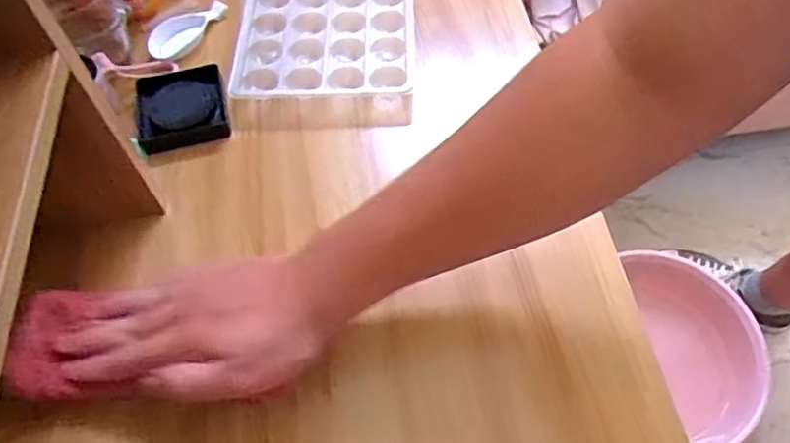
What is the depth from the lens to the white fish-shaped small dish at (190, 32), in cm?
62.0
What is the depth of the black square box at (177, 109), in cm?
55.9
